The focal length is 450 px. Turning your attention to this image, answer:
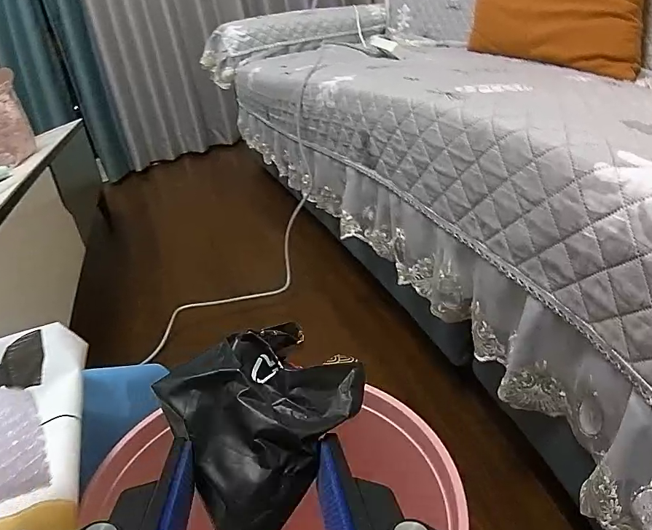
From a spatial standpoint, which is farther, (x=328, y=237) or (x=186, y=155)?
(x=186, y=155)

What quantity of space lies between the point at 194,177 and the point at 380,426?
1.643 metres

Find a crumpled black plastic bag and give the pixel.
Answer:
(258,426)

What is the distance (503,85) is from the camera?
1.835 ft

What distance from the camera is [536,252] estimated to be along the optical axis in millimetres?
383

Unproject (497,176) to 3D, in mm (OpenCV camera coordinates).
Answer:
(169, -91, 415)

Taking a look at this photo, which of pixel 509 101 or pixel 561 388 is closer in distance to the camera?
pixel 561 388

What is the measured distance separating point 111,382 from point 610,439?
0.470 metres

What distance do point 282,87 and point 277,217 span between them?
40.7cm

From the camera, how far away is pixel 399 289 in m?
0.735

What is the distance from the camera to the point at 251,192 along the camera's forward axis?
1.486 meters

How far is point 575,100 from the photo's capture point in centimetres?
48.5

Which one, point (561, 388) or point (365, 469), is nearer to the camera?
point (365, 469)

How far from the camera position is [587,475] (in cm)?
37.9

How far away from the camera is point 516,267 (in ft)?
1.367

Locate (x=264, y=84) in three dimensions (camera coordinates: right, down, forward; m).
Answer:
(-0.143, -0.479, 1.104)

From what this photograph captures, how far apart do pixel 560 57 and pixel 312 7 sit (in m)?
1.421

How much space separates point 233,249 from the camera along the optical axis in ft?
3.733
